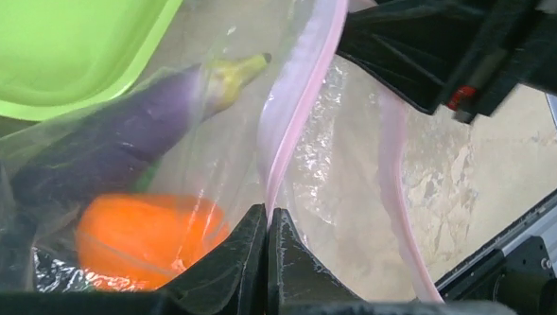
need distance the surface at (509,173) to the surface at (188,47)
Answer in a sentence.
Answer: The distance separating the surface at (509,173) and the surface at (188,47) is roughly 433mm.
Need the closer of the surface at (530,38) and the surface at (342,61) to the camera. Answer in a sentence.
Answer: When the surface at (530,38) and the surface at (342,61) are compared by distance to the camera, the closer is the surface at (530,38).
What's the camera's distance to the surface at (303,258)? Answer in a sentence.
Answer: From the lens, the surface at (303,258) is about 95mm away.
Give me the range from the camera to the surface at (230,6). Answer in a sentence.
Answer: The z-distance from the camera to the surface at (230,6) is 374mm.
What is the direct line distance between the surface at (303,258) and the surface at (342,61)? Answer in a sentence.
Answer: The direct distance between the surface at (303,258) and the surface at (342,61) works out to 353mm.
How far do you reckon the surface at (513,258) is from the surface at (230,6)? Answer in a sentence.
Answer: A straight line from the surface at (513,258) to the surface at (230,6) would be 447mm long.
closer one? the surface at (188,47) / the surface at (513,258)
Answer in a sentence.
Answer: Of the surface at (188,47) and the surface at (513,258), the camera is closer to the surface at (188,47).
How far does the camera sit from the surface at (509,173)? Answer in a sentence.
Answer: Looking through the camera, the surface at (509,173) is about 524mm away.
